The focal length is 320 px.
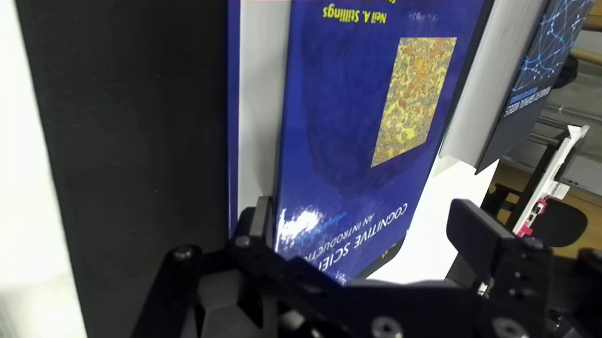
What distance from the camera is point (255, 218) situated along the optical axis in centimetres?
13.3

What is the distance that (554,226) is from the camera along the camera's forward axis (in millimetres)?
2607

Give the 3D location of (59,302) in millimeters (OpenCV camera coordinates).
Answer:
(-107, 61, 146)

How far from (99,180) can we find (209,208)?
0.06 m

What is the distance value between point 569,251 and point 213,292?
3.67 m

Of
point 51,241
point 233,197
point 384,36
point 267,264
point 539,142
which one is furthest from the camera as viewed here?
point 539,142

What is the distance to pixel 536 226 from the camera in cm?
261.4

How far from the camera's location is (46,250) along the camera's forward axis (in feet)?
0.44

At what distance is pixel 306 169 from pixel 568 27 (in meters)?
0.41

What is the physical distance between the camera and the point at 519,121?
41.2 cm

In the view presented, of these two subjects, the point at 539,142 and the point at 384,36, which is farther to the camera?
the point at 539,142

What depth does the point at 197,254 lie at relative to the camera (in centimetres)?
10.7

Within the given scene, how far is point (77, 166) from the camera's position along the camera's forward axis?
12.7 centimetres

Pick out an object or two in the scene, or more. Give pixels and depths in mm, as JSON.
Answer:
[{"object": "black mat", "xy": [132, 117], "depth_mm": 132}]

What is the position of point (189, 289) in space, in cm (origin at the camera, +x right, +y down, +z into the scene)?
(-2.9, 3.4, 8.9)

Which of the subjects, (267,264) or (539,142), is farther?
(539,142)

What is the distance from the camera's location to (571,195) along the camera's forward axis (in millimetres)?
2826
